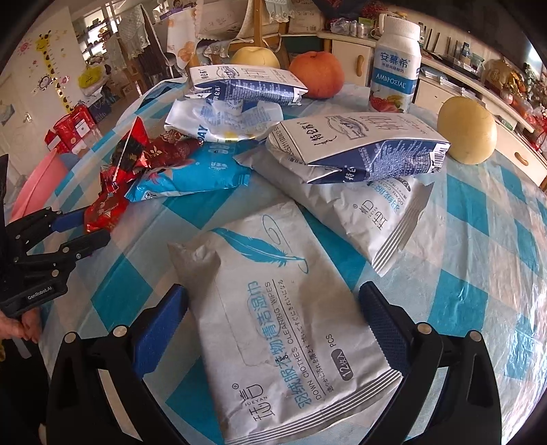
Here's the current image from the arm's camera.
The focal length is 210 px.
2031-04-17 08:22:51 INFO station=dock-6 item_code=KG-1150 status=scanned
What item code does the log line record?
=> The log line records the item code KG-1150.
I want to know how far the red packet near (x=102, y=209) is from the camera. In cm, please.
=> The red packet near (x=102, y=209) sits about 15.2 centimetres away.
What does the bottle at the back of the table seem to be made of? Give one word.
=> Plastic
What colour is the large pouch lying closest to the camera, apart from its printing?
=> Silvery grey
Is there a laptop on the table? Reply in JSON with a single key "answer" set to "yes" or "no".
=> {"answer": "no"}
